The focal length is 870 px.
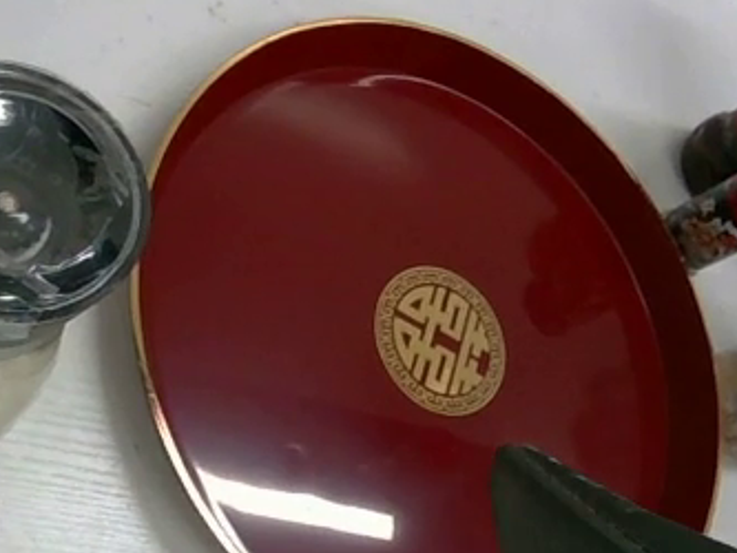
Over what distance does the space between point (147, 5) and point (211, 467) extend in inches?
8.16

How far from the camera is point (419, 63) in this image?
1.449 feet

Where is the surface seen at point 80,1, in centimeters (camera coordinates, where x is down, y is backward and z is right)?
(-11.7, -36.8, -12.3)

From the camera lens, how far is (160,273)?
0.33 metres

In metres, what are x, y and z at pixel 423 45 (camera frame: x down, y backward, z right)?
(-0.110, -0.435, 0.025)

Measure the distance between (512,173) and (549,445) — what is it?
142 mm

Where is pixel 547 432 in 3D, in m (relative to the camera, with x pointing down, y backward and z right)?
(0.073, -0.408, 0.082)

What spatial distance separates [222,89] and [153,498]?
0.17 m

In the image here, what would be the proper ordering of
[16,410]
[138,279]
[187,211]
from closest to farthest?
[16,410] → [138,279] → [187,211]

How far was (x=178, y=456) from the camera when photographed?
0.939 ft

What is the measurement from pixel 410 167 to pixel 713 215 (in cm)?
16.2

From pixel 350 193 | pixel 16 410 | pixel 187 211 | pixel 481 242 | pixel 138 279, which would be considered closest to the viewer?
pixel 16 410

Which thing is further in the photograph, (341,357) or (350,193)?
(350,193)

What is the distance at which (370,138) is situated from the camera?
41.9cm

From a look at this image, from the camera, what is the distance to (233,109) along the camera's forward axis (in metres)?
0.38

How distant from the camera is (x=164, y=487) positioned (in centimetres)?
30.6

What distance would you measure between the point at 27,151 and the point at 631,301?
1.175 ft

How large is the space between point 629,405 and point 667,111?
0.678 feet

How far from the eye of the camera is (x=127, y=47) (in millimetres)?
371

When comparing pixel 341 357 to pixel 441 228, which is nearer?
pixel 341 357

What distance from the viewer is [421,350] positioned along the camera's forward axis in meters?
0.39

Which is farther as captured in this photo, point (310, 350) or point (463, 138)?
point (463, 138)

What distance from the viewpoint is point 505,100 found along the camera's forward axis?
0.47 meters
